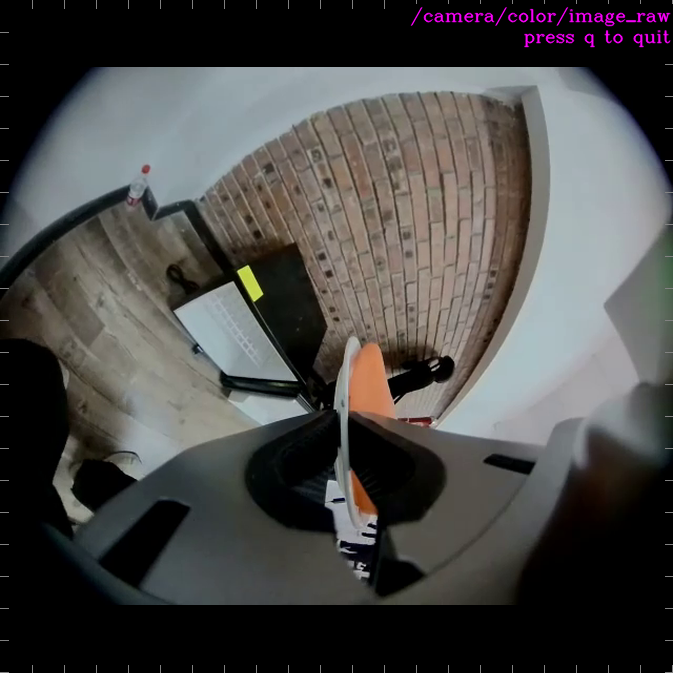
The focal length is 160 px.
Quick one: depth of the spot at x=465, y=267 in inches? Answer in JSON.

{"result_in": 21.8}

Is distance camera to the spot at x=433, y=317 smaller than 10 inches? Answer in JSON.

{"result": false}

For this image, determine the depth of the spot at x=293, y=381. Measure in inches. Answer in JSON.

{"result_in": 21.7}

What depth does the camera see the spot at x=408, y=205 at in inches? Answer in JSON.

{"result_in": 17.2}

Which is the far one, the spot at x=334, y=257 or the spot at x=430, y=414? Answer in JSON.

{"result": "spot at x=430, y=414"}

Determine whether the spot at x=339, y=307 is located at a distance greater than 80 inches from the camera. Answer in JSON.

{"result": false}

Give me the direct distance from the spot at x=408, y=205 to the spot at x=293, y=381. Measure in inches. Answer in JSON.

{"result_in": 29.7}

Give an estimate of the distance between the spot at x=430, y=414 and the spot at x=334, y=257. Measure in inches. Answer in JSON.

{"result_in": 99.2}

